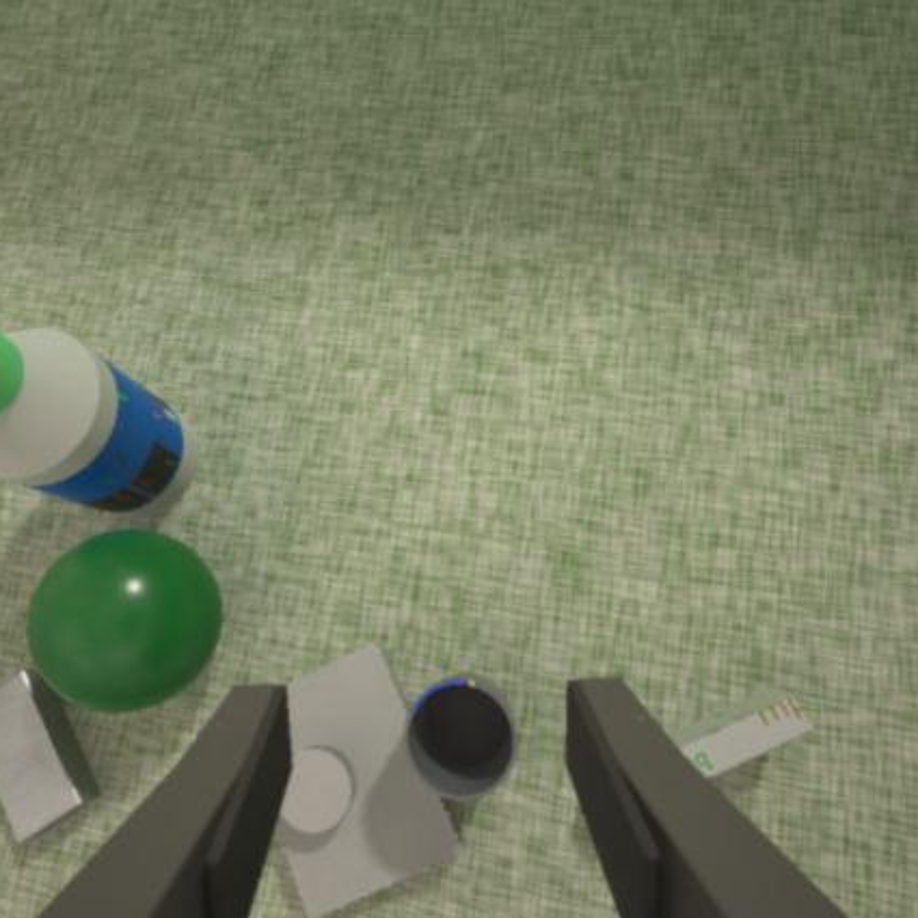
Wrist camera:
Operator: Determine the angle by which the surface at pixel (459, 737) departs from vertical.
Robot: 90°
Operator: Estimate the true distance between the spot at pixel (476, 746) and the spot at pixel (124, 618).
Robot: 13.4 cm
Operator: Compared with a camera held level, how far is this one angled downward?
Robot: 74°
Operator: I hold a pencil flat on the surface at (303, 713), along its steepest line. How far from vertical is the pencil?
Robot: 90°
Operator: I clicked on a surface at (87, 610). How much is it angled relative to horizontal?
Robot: 8°
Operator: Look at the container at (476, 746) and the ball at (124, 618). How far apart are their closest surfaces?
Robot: 7.7 cm
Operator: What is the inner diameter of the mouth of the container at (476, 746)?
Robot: 3.3 cm
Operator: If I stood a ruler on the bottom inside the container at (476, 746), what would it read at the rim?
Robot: 4.7 cm
